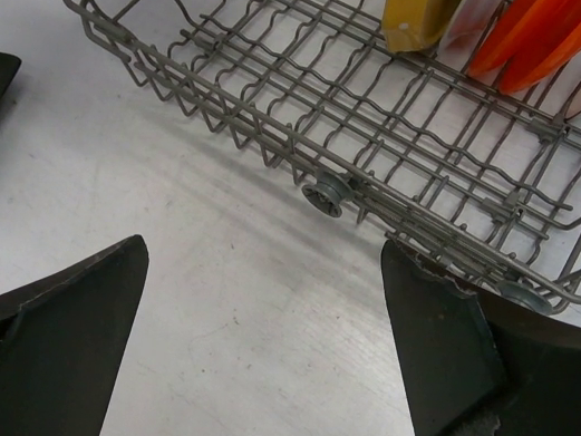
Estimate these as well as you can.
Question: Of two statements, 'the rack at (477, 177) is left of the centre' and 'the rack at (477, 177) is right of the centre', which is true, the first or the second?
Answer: The second.

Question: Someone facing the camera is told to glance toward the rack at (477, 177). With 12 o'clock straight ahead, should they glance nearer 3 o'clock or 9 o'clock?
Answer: 9 o'clock.

